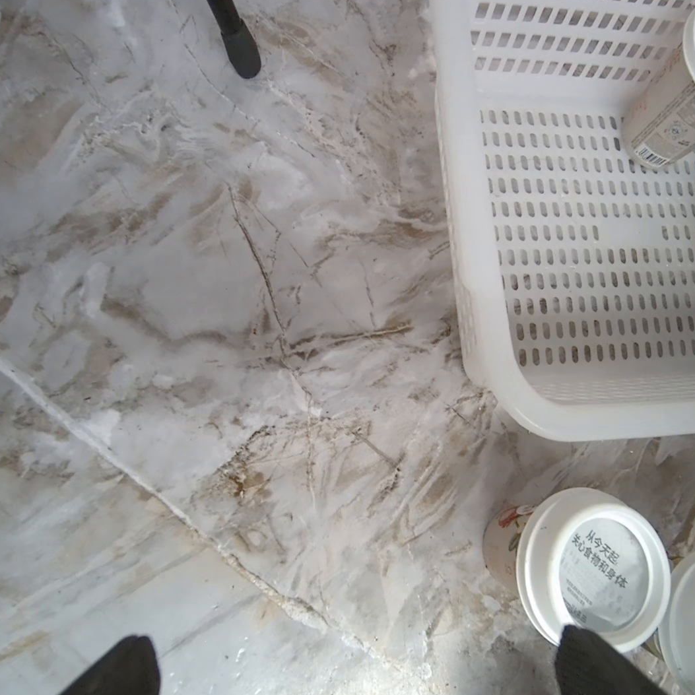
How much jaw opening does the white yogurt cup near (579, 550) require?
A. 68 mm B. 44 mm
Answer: A
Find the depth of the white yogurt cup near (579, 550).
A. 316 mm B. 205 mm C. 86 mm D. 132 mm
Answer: B
